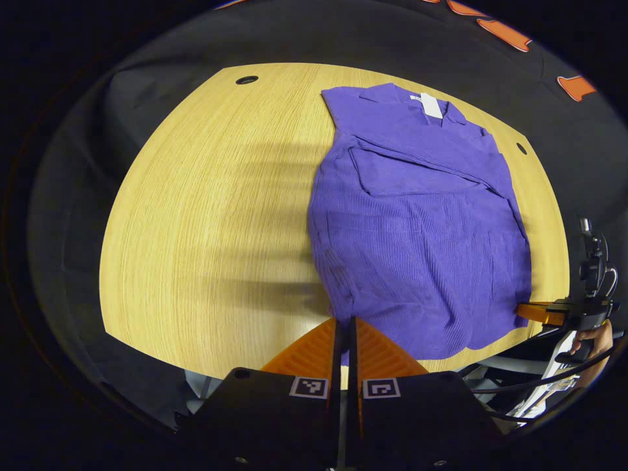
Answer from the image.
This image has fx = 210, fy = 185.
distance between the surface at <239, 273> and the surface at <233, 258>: 2.3 centimeters
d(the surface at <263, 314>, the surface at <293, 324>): 3.9 centimeters
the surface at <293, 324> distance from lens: 22.9 centimeters
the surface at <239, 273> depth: 24.5 centimeters
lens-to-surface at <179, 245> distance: 25.2 centimeters
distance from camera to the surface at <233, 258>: 25.1 centimeters
